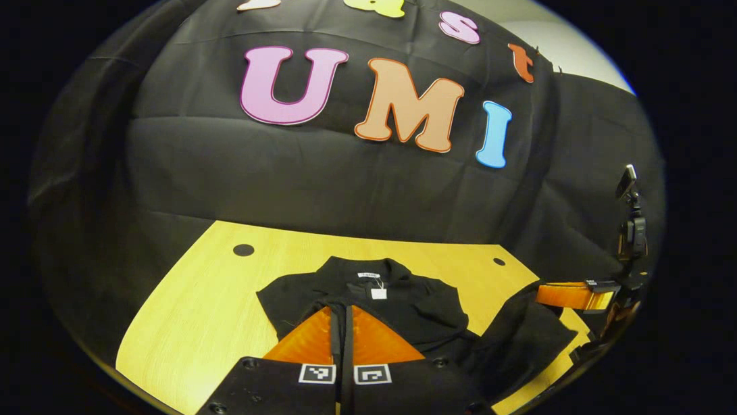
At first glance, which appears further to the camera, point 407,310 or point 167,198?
point 167,198

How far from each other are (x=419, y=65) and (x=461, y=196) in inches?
20.32

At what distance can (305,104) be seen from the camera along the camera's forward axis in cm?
51.6

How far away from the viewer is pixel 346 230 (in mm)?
692

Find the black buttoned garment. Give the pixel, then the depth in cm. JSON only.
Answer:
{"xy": [385, 301], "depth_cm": 37.1}

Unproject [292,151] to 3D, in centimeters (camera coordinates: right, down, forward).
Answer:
(-21.4, -18.1, 56.1)

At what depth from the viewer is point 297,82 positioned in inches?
19.27

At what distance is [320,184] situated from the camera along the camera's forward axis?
0.615 m

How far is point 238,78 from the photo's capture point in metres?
0.438

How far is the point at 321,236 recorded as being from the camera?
0.619m

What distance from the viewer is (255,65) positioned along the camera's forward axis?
434 millimetres

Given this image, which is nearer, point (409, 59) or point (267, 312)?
point (267, 312)

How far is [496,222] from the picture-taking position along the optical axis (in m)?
0.775

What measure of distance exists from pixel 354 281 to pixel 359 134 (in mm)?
439

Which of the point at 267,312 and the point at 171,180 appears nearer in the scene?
the point at 267,312

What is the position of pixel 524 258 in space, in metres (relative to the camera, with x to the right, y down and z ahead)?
(0.669, 0.237, 0.705)

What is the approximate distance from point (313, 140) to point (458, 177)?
0.483 m

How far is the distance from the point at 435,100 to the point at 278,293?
704mm
